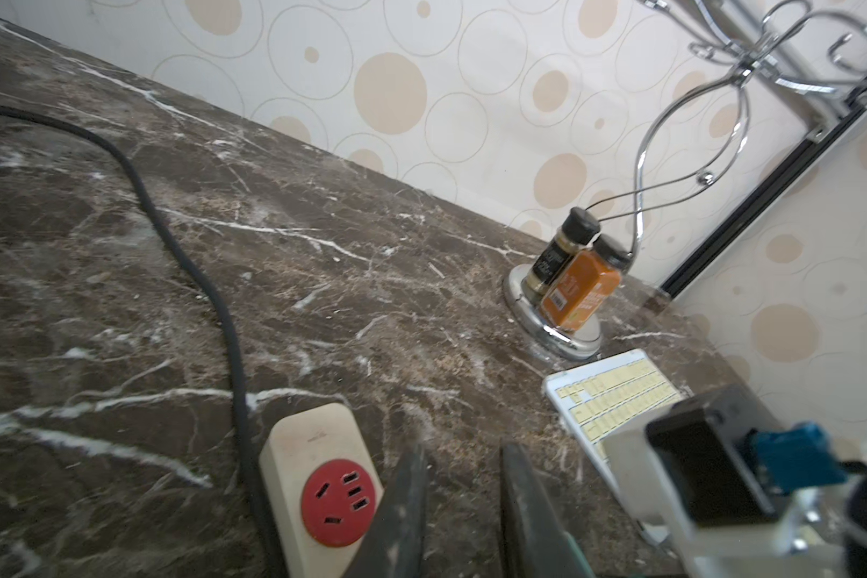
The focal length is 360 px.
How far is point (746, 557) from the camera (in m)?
0.102
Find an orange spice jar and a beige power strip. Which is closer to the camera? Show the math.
Orange spice jar: pixel (591, 278), depth ≈ 38.6 cm
Beige power strip: pixel (315, 437), depth ≈ 19.6 cm
Depths: 19.6 < 38.6
Answer: beige power strip
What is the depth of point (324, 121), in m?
0.524
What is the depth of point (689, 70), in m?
0.601
